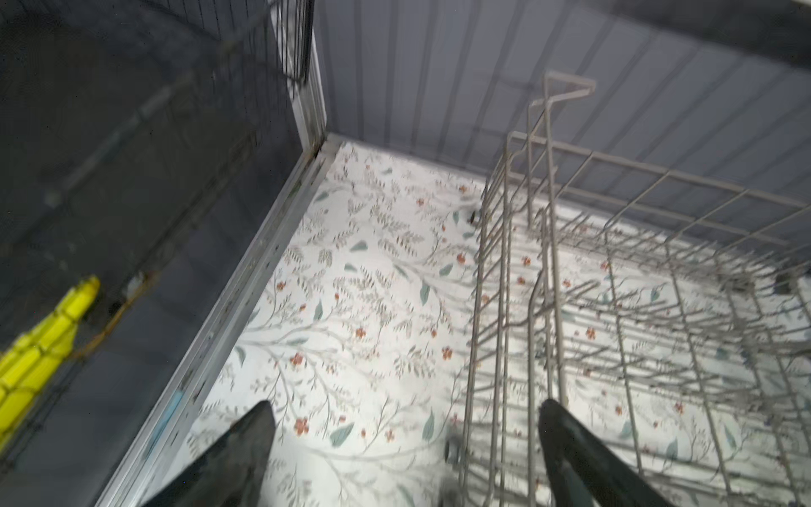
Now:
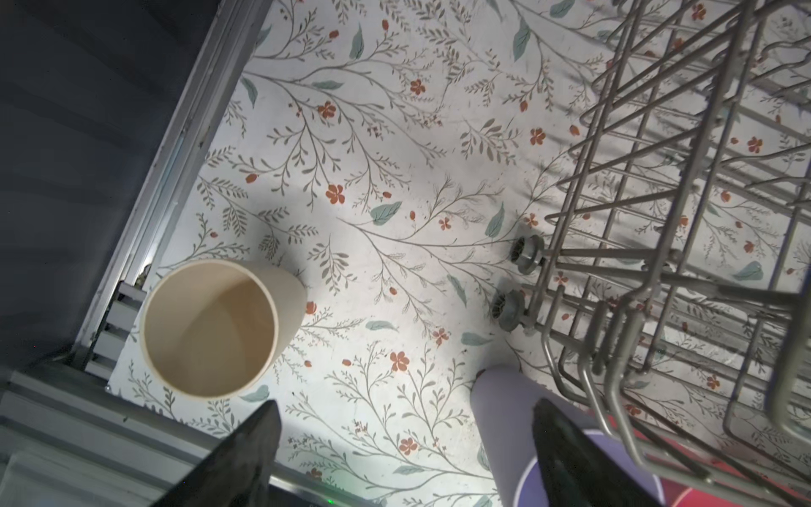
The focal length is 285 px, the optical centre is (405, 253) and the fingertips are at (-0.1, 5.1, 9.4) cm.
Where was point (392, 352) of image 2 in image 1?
out of view
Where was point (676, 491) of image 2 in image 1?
out of view
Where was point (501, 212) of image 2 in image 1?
[431, 417]
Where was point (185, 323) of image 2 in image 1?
out of view
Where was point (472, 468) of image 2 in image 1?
out of view
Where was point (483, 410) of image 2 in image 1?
out of view
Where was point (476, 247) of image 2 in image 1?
[417, 452]
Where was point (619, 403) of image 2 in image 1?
out of view
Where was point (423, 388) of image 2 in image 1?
out of view
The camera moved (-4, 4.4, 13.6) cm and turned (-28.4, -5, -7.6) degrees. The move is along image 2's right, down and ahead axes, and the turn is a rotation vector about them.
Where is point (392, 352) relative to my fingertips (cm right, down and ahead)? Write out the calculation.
Match in image 1: out of view, so can't triangulate
Depth ≈ 27.7 cm
Right of the camera ≈ -1.3 cm
Down from the camera ≈ 9.0 cm
Offset = (right, down, depth) - fingertips = (-1.3, 9.0, 27.7) - (-0.1, 5.1, 9.4) = (-1.2, 3.9, 18.3) cm
Would closing now pinch that exact spot? no
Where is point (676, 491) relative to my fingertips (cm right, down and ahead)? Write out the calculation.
Match in image 1: out of view, so can't triangulate
Depth ≈ 18.9 cm
Right of the camera ≈ 18.1 cm
Down from the camera ≈ 14.8 cm
Offset = (right, down, depth) - fingertips = (18.1, 14.8, 18.9) - (-0.1, 5.1, 9.4) = (18.2, 9.7, 9.5) cm
Would closing now pinch that exact spot? no
